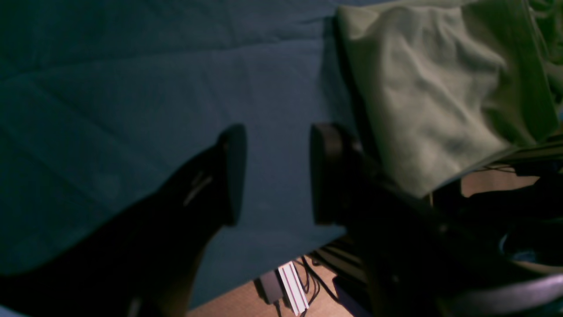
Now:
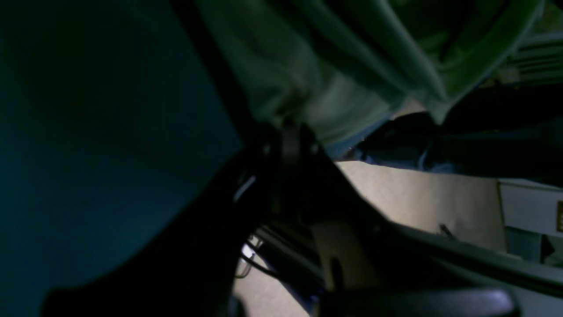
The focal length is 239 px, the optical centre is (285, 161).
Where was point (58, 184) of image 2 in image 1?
[294, 177]
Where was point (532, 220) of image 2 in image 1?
out of view
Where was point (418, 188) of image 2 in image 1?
hidden
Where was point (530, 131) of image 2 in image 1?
out of view
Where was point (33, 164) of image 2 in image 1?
[288, 167]
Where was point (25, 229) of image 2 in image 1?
[280, 193]
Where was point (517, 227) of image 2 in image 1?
out of view
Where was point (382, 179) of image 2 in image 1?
hidden
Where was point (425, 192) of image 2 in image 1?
hidden
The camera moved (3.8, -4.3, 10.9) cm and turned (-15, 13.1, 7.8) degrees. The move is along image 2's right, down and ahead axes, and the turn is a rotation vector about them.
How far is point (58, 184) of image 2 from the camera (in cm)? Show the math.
Same point in image 1: (294, 177)
Lens distortion: small
Without the rotation = (294, 177) rotated by (15, -13.1, -7.8) degrees = (236, 116)
Shift in x = 236 - 58 = 178 px
Pixels from centre = 236 - 285 = -49 px
Depth = (focal length * move right - pixels from centre * move ahead) / shift = (239 * 3.8 - (-49) * 10.9) / 178 = (908.2 - (-534.1)) / 178 = 1442.3 / 178 = 8.1 cm
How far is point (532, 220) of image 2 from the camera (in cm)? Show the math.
Same point in image 1: out of view, so can't triangulate
Estimated depth ~ 243.0 cm
